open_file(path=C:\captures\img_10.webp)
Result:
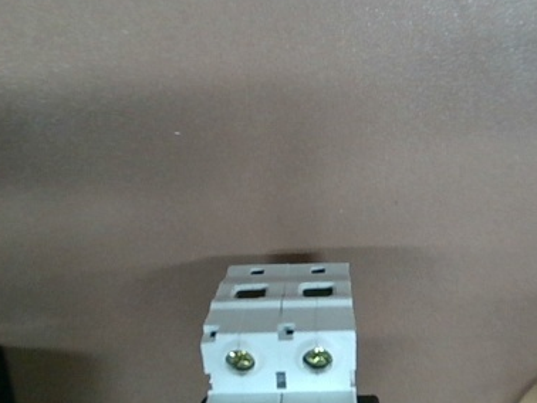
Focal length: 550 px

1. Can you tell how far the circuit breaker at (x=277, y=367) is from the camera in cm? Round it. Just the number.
13
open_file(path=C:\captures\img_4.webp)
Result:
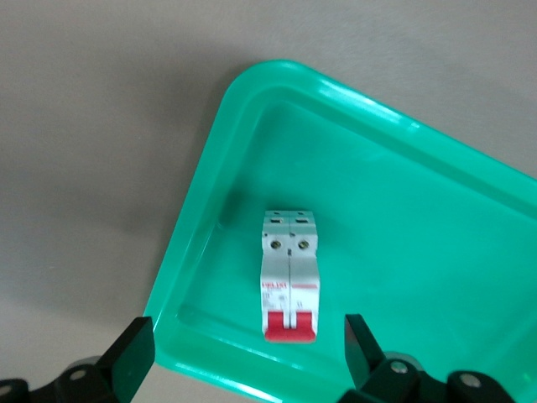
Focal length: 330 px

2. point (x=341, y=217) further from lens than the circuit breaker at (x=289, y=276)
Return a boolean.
True
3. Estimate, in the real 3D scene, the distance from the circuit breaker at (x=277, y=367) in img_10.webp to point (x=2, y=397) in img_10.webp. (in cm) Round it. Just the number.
12
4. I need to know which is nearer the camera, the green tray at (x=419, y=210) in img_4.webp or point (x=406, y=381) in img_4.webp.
point (x=406, y=381) in img_4.webp
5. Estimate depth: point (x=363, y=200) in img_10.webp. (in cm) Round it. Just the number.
18
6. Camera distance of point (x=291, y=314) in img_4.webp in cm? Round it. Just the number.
20
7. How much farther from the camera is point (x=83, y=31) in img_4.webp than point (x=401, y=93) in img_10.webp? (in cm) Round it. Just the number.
4
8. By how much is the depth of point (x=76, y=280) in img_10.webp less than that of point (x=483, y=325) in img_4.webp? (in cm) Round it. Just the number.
9
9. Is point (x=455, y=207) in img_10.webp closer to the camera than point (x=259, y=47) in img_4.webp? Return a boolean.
True
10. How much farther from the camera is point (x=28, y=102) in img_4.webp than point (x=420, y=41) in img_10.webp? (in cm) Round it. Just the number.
6
